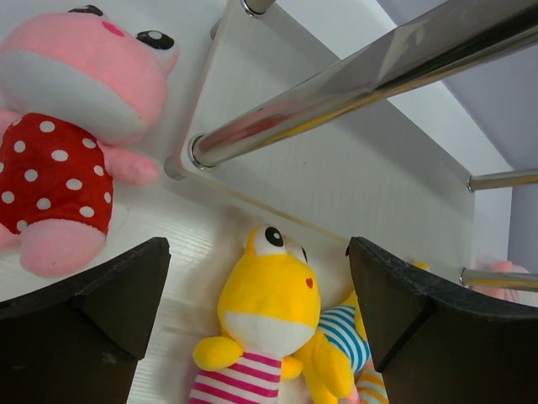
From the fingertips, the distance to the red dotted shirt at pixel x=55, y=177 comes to 5 inches.
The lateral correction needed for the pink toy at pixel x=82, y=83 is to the left.
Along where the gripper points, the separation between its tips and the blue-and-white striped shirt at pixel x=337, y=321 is 2 inches.
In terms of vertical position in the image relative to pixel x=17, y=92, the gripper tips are further down.
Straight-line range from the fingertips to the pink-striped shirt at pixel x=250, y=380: 7 inches.
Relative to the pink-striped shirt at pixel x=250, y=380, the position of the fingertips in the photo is higher.
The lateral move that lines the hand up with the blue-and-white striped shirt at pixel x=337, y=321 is 3 inches right.
